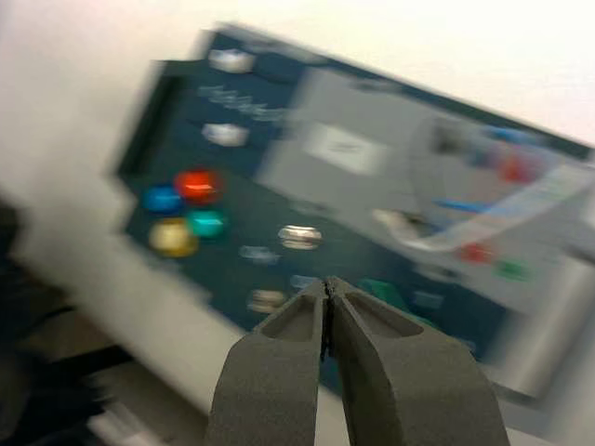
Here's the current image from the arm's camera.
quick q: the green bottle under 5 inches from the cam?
not in this picture
Which lies at the greater depth: the surface at (240, 263) or the surface at (488, 419)?
the surface at (240, 263)
Give me the depth of the yellow button.
12.9 inches
What's the z-distance of the surface at (584, 146) from the camera?
9.2 inches
